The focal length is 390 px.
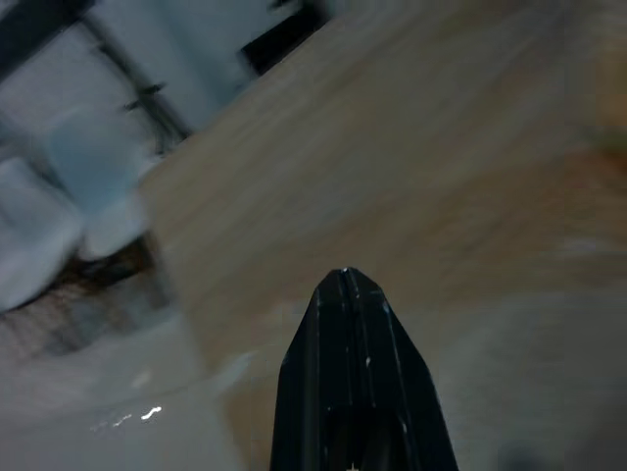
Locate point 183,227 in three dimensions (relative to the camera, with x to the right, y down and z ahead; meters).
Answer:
(-0.119, -0.007, 0.349)

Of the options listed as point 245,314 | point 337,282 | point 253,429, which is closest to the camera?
point 337,282

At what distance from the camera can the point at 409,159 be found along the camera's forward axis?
0.793 feet

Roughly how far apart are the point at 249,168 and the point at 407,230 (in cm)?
21.2

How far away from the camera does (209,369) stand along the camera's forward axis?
0.20 m

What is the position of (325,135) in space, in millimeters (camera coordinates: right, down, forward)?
(10, -85, 330)

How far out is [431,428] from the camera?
0.06 meters

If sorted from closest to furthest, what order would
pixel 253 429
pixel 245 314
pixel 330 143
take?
pixel 253 429 → pixel 245 314 → pixel 330 143

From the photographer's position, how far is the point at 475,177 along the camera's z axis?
7.86 inches

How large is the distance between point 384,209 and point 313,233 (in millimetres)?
47

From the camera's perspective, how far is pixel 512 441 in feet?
0.36

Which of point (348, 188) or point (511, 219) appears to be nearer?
point (511, 219)

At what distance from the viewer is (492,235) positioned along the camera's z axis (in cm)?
16.7

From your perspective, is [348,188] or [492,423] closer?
[492,423]

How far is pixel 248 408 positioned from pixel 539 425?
11.3 cm

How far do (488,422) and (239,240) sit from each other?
0.665 ft

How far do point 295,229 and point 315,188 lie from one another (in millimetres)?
40

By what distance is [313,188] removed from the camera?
278mm

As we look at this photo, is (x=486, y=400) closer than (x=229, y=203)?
Yes

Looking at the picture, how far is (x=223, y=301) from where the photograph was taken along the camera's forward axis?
235 millimetres

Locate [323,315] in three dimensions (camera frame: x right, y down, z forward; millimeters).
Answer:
(2, 17, 83)

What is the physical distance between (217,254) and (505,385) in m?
0.21

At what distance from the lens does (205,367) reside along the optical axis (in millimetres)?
202
